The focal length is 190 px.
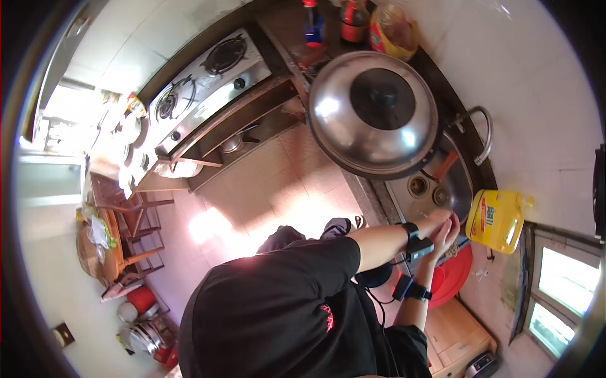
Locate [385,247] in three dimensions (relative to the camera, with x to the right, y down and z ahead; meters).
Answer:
(0.151, 0.113, 0.371)

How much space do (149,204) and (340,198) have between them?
2.233m

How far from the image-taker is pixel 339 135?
22.33 inches

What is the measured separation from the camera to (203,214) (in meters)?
1.581

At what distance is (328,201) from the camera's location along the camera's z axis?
1.433 m

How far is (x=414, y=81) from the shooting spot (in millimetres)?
427

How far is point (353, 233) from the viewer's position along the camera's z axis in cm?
37.1

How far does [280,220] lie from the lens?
149.4 cm

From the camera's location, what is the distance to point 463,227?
0.592 m

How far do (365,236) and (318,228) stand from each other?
3.465 feet

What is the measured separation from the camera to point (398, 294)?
415 mm

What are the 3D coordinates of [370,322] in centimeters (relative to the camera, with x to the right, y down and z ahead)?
(10.5, 23.7, 28.5)

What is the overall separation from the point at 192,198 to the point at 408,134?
1745 mm

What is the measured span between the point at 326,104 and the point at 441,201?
64.4 cm

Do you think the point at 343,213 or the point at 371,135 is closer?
the point at 371,135

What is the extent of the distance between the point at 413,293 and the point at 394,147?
423 mm

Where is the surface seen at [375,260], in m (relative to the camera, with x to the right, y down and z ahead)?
(0.126, 0.136, 0.361)

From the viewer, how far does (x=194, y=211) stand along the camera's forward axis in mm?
1584

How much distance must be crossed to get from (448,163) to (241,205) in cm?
144.7
